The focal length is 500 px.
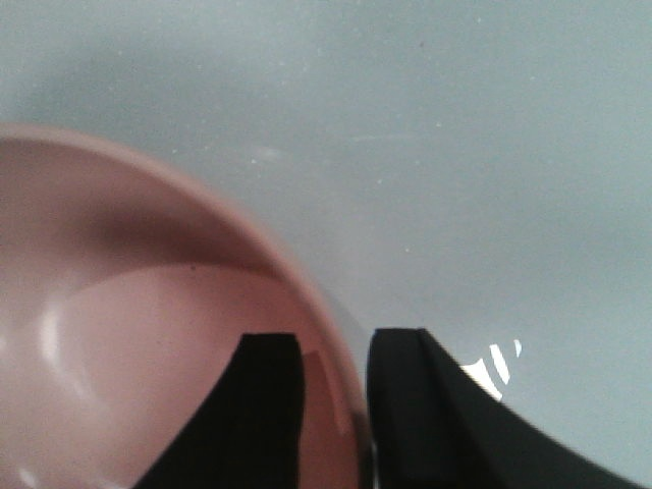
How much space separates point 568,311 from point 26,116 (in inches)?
7.07

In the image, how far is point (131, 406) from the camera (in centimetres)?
15.2

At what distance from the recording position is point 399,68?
14.5 cm

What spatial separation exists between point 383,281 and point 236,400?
0.08 m

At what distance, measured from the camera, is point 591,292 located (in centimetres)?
14.4

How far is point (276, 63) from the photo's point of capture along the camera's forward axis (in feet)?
0.50

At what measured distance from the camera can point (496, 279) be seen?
0.15m

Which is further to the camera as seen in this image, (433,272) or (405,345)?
(433,272)

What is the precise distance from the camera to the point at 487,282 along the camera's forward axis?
0.15 meters

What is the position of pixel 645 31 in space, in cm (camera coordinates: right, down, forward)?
(8.5, -5.3, 13.4)

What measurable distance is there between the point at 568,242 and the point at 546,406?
0.05 meters

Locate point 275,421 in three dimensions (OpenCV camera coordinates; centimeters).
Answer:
(-0.8, 3.0, 8.0)

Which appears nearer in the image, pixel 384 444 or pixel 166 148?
pixel 384 444

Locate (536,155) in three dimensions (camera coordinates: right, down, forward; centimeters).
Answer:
(6.0, -2.2, 14.2)

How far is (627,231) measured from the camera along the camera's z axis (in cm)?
14.0

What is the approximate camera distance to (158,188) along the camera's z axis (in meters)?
0.14

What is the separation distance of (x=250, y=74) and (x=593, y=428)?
0.15 metres

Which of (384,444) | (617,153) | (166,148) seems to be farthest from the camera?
(166,148)

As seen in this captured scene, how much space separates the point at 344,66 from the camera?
0.484 ft

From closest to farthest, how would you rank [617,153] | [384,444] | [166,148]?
1. [384,444]
2. [617,153]
3. [166,148]

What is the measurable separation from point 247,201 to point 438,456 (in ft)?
0.33

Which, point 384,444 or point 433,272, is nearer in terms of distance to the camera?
point 384,444

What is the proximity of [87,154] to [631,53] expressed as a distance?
0.471 ft
